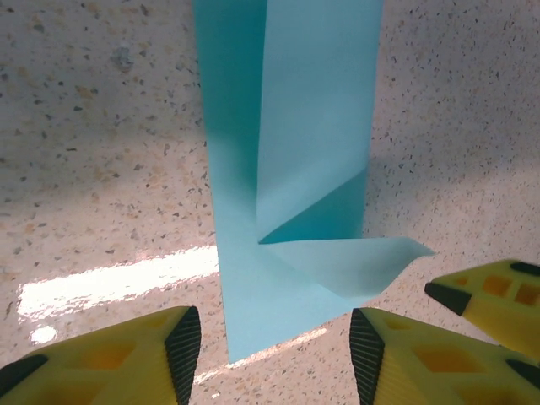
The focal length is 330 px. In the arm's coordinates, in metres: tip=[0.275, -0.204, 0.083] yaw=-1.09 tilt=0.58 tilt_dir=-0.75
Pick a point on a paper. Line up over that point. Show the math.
Paper: pixel (288, 127)
Where the gripper would land: (193, 236)
Offset right in the picture ≈ 0.051 m
Offset up in the picture ≈ 0.049 m
Picture right, in the arm's axes = (cos(yaw), sin(yaw)) = (cos(-1.09), sin(-1.09)) = (0.462, -0.887)
Picture up, in the arm's axes = (-sin(yaw), cos(yaw)) = (0.887, 0.462)
Move = offset right × picture right + offset up × picture up = 0.051 × (0.462, -0.887) + 0.049 × (0.887, 0.462) = (0.067, -0.023) m
Goal = tip + move = (0.275, -0.204) + (0.067, -0.023) = (0.342, -0.227) m
Length of the move = √(0.067² + (-0.023)²) = 0.071 m
Lined up to begin with (within 0.02 m)? 0.071 ≥ 0.02, so no
